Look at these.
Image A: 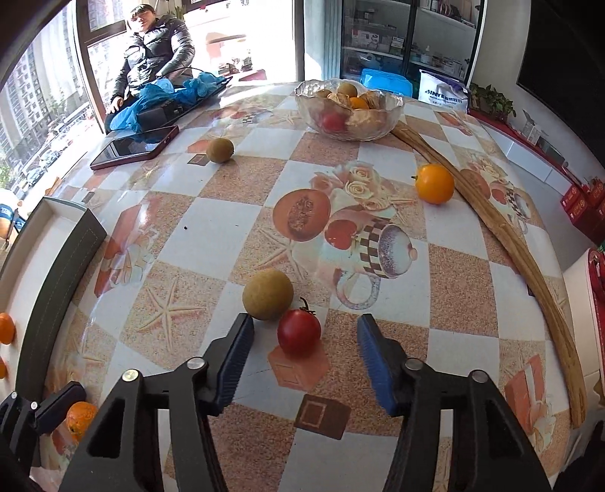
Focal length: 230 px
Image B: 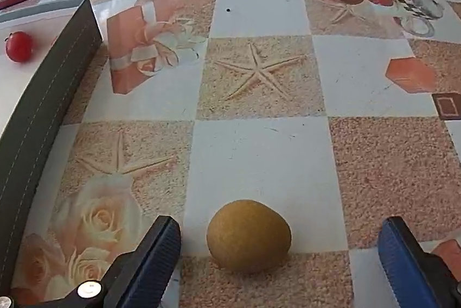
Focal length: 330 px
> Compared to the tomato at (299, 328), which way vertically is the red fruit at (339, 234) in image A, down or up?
Up.
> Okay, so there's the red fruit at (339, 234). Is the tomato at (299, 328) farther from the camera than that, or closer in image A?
Closer.
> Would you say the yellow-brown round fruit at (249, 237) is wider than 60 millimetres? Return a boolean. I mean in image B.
False
